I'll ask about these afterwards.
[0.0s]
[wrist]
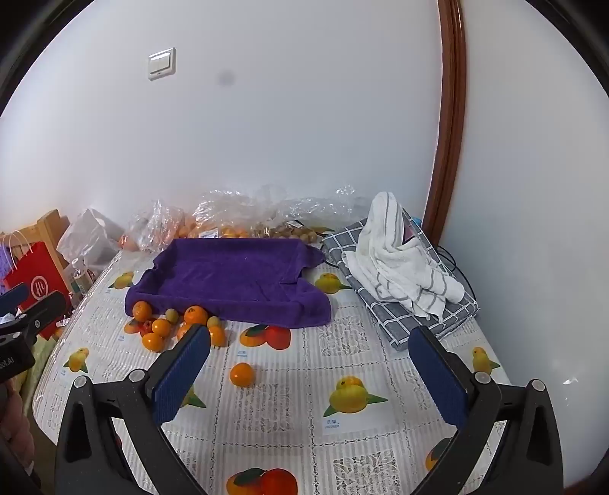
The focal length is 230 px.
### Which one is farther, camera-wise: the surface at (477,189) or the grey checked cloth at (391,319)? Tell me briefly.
I'd go with the surface at (477,189).

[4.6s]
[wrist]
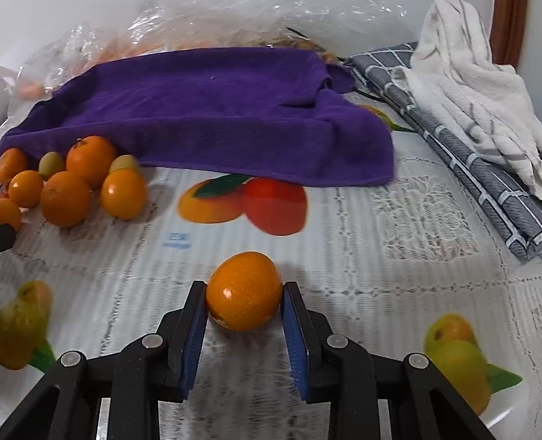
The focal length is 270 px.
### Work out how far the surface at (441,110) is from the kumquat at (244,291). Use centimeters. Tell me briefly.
Somewhere around 24.1 centimeters.

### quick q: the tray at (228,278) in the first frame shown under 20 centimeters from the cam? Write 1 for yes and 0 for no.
0

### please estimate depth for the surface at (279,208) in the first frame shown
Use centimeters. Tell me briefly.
Estimated at 55.1 centimeters.

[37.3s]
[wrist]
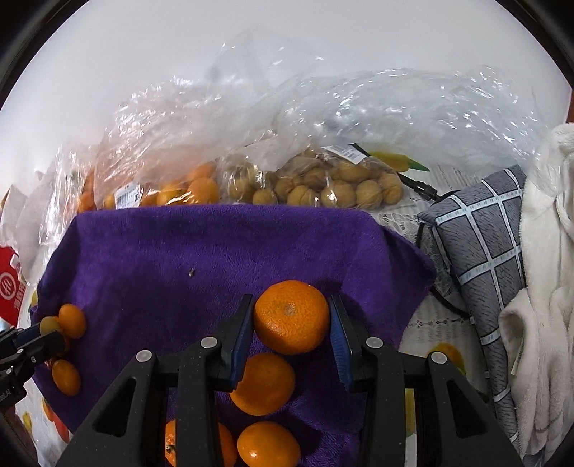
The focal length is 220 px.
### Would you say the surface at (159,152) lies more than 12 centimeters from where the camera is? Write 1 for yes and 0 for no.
1

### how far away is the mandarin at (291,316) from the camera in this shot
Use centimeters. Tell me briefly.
Looks like 9.7 centimeters.

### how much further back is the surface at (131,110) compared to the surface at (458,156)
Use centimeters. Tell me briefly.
It's 2.8 centimeters deeper.

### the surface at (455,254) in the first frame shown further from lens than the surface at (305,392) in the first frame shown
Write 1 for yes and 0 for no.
1

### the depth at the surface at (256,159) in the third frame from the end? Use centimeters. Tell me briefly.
Its depth is about 56.6 centimeters.

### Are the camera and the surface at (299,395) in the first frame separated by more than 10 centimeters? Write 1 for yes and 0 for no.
1

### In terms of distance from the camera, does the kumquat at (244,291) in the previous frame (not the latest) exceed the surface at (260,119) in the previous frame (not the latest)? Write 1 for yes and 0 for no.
0

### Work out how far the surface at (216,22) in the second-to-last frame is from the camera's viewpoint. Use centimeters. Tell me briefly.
I'd estimate 33.3 centimeters.

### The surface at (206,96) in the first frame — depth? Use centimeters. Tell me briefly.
The depth is 45.4 centimeters.

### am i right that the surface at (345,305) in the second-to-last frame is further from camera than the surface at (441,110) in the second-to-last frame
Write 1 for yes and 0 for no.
0

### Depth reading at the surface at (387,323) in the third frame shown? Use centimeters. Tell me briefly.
I'd estimate 9.5 centimeters.

